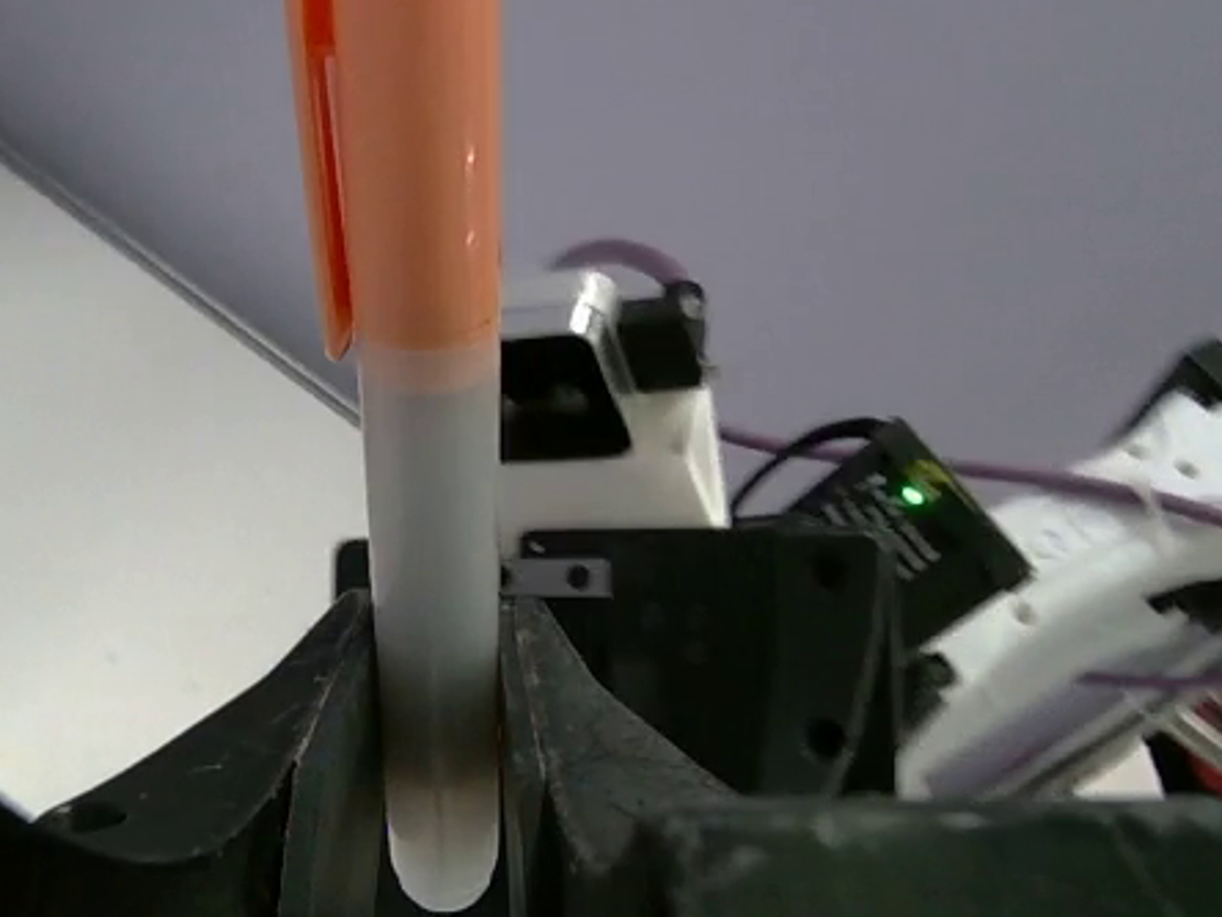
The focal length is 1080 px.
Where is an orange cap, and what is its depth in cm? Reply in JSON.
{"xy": [397, 42], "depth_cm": 8.9}
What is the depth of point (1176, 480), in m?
0.40
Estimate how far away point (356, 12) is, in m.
0.09
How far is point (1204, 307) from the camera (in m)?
0.64
